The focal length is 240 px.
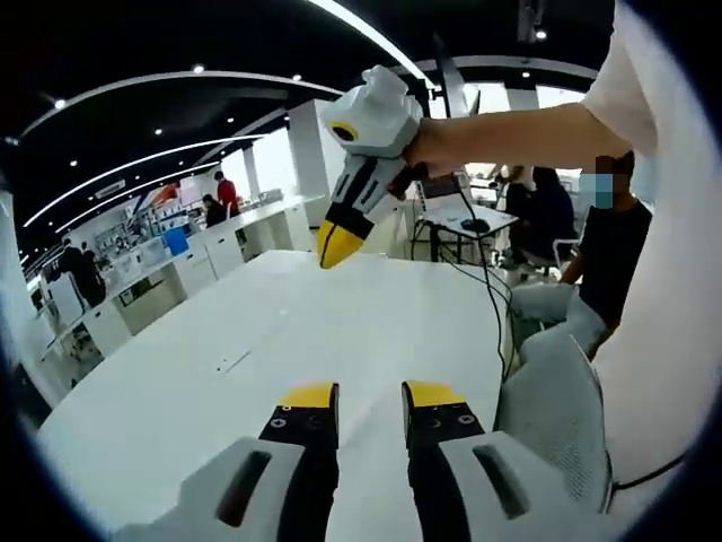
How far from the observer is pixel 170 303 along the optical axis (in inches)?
104.67

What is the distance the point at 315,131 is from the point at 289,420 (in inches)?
184.58

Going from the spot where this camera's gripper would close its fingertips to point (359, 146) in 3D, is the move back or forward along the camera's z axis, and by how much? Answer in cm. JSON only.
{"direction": "forward", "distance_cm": 8.1}

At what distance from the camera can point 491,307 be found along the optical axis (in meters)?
0.575

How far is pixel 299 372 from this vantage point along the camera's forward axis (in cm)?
47.3

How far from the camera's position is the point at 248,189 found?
5750 millimetres

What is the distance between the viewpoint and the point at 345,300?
717 millimetres

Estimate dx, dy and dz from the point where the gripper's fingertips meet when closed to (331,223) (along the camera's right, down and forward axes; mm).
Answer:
(-35, -100, 115)

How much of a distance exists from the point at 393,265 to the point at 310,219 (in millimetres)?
4078

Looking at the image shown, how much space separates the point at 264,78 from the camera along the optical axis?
7.074 feet

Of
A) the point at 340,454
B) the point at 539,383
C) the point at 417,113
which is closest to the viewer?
the point at 417,113

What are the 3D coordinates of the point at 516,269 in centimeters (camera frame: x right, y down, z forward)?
(147.4, -1.7, 204.0)

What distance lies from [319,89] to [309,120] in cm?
67.0

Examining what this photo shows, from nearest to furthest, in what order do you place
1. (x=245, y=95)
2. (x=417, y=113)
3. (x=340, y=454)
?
(x=417, y=113) → (x=340, y=454) → (x=245, y=95)

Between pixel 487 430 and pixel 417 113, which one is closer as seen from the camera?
pixel 417 113

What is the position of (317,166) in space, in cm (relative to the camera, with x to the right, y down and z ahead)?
(-94.7, -197.0, 412.7)

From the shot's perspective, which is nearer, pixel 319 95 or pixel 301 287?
pixel 301 287

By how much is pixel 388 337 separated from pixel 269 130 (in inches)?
246.04

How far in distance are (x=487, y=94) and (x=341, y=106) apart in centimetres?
485.9

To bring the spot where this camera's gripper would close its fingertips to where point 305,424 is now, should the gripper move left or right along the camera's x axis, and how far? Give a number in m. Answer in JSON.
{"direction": "left", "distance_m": 0.020}

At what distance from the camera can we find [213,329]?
0.642 m

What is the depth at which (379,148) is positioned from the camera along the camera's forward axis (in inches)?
7.68

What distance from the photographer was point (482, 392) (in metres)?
0.359

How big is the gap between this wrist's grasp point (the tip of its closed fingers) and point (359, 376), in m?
0.363

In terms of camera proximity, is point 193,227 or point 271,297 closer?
point 271,297

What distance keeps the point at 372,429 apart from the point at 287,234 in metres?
3.155

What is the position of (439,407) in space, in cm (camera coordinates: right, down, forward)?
(2.8, 5.2, 7.8)
